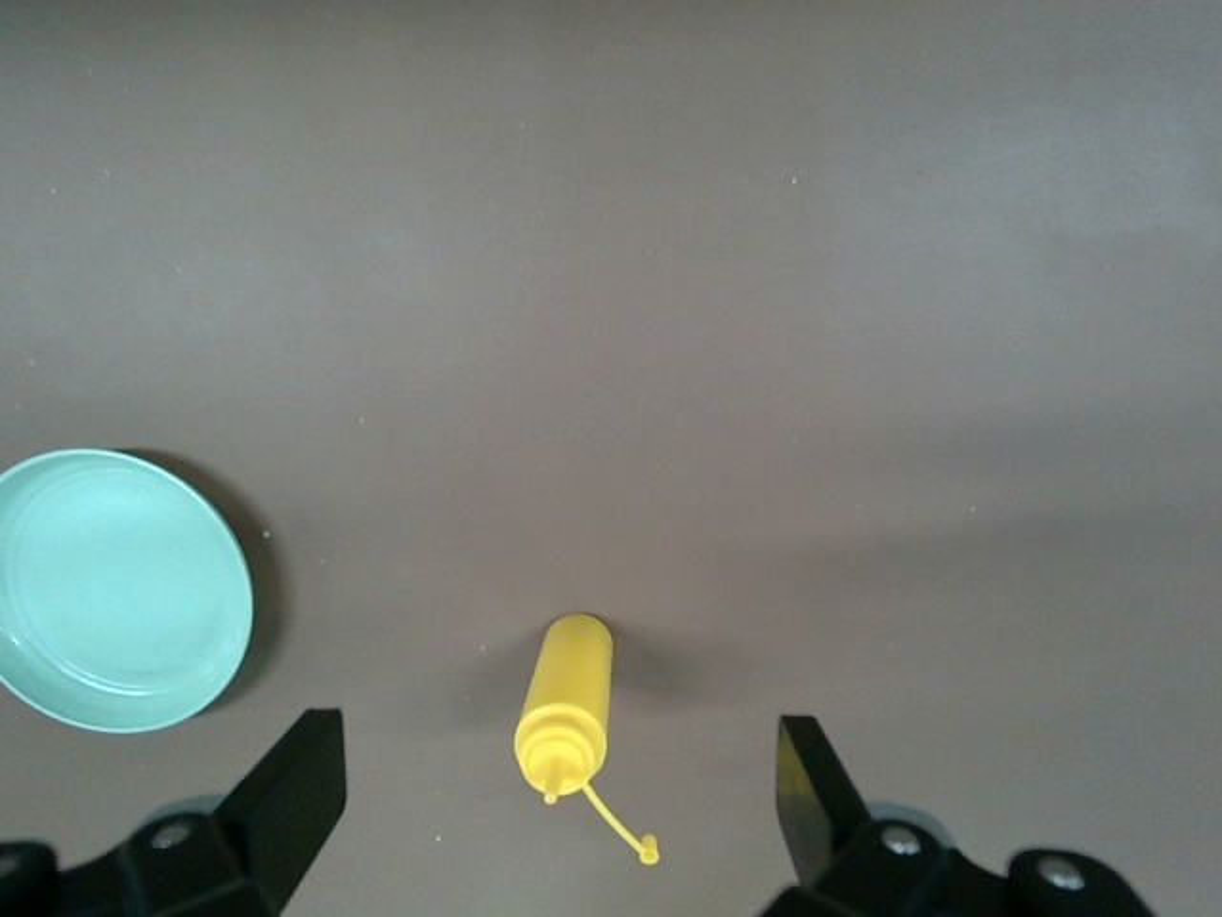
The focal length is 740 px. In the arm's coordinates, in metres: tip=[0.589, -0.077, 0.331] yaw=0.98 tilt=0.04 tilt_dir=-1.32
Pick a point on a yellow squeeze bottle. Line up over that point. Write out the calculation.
Yellow squeeze bottle: pixel (562, 726)
Spot straight below the gripper: (608, 477)
Offset right in the picture: about -0.021 m
Offset up in the picture: about -0.100 m
Picture right, in the arm's axes = (cos(yaw), sin(yaw)) = (cos(0.98), sin(0.98)) = (0.557, 0.830)
Picture up, in the arm's axes = (-sin(yaw), cos(yaw)) = (-0.830, 0.557)
Move = offset right * picture right + offset up * picture up = -0.021 * (0.557, 0.830) + (-0.100) * (-0.830, 0.557) = (0.071, -0.073) m
Goal = tip + move = (0.589, -0.077) + (0.071, -0.073) = (0.660, -0.150) m
Distance to move = sqrt(0.071^2 + (-0.073)^2) = 0.102 m
Lined up to begin with (within 0.02 m)? 0.102 >= 0.02, so no
